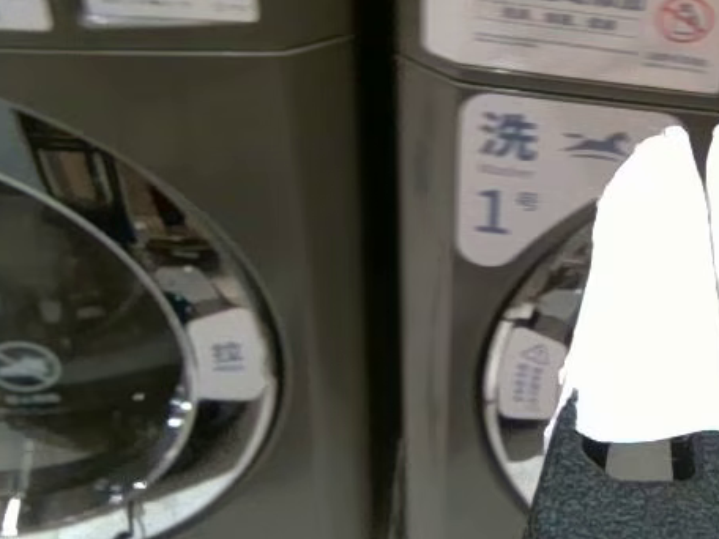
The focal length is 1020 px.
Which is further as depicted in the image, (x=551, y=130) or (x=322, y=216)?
(x=322, y=216)

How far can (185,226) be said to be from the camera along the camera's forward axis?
0.787m

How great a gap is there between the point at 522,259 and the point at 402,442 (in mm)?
350

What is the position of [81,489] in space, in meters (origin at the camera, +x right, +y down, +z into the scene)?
(-0.234, 0.191, 0.998)

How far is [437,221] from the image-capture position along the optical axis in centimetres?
74.5

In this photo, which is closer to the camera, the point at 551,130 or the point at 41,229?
the point at 551,130

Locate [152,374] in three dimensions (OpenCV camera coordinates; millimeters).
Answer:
(-159, 83, 898)

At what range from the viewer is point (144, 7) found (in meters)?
0.663

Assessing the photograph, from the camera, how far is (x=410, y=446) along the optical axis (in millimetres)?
951

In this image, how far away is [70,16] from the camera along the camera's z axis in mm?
671

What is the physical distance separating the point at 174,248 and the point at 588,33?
0.354 meters

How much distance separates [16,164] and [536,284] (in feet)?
1.196

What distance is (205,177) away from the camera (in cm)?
75.5

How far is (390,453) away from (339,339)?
0.201m

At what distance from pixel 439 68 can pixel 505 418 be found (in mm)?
337

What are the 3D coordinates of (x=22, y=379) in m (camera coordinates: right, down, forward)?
(-0.259, 0.085, 0.914)

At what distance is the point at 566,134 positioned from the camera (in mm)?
660

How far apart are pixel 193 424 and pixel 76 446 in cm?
10.5

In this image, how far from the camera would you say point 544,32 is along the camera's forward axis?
0.612m

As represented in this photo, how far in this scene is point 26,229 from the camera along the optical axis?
2.656 ft

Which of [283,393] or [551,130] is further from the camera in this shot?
[283,393]
